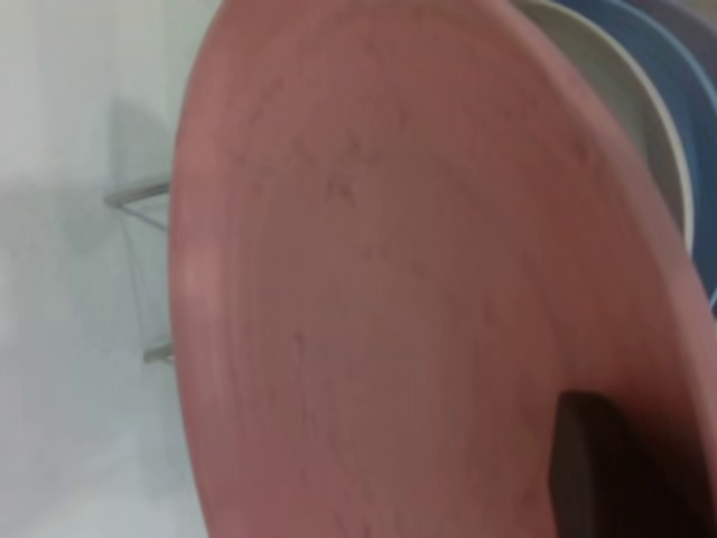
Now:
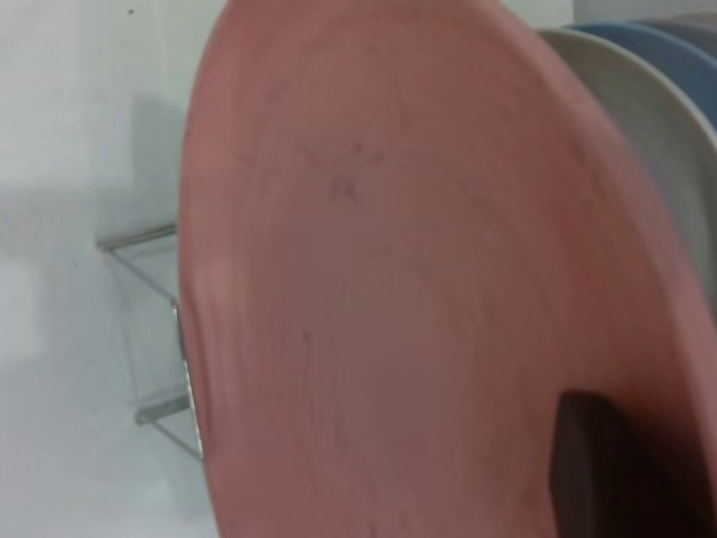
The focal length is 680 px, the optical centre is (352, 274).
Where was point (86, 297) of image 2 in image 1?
[97, 247]
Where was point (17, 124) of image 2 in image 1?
[32, 88]
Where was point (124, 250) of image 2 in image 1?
[132, 204]
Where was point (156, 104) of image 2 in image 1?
[157, 71]
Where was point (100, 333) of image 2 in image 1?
[109, 279]
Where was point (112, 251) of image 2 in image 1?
[120, 206]
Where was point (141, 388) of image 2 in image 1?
[147, 330]
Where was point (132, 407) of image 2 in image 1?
[139, 347]
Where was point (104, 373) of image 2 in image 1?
[114, 316]
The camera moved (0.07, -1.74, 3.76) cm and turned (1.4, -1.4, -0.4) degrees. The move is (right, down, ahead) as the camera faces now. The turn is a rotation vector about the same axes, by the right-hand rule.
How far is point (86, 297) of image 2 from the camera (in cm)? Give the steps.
Same point in image 1: (97, 247)
Lens distortion: small
Without the rotation = (97, 247) rotated by (-1.4, 1.4, 0.4) degrees = (116, 262)
Parallax in y = 262 - 297 = -35 px
Pixels from centre = 262 - 274 = -12 px
Depth = (focal length * move down - pixels from centre * move ahead) / parallax = (680 * (-1.74) - (-12) * 3.76) / (-35) = (-1183.2 - (-45.12)) / (-35) = -1138.08 / (-35) = 32.5 cm
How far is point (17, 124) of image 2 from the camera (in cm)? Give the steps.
Same point in image 1: (32, 88)
Lens distortion: small
Without the rotation = (32, 88) rotated by (-1.4, 1.4, 0.4) degrees = (55, 106)
Parallax in x = 55 - 17 = 38 px
Pixels from centre = 55 - 352 = -297 px
Depth = (focal length * move right - pixels from centre * move ahead) / parallax = (680 * 0.07 - (-297) * 3.76) / 38 = (47.6 - (-1116.72)) / 38 = 1164.32 / 38 = 30.6 cm
